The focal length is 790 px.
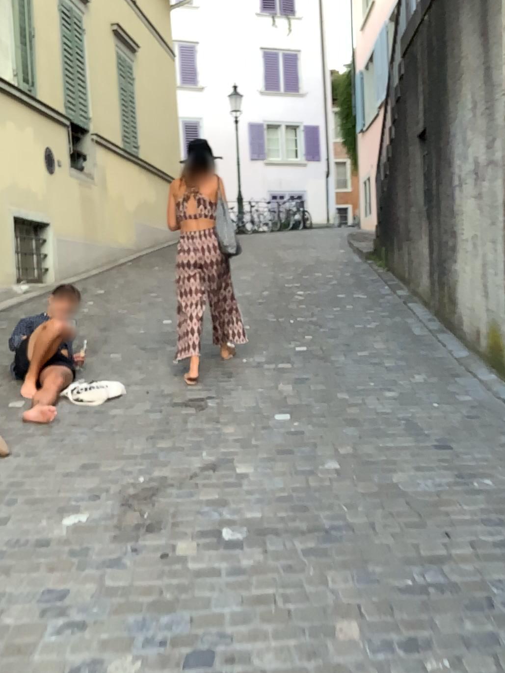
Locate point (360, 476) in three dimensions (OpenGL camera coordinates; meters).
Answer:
(0.50, -0.64, -3.65)

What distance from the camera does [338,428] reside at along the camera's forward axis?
14.2 ft

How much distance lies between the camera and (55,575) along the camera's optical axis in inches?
109

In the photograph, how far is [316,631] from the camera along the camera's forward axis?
7.89 feet

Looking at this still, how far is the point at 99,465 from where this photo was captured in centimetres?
384

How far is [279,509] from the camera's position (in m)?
3.30

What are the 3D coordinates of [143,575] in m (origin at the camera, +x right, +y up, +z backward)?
(-0.37, -0.82, -2.78)

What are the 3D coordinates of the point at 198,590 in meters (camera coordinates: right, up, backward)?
(-0.18, -0.84, -2.67)

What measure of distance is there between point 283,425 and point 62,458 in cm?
121

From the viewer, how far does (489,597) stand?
2554 mm

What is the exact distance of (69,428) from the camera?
14.4ft

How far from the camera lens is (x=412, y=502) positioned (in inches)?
131

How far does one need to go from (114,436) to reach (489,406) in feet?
7.16

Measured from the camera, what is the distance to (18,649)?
2341 mm
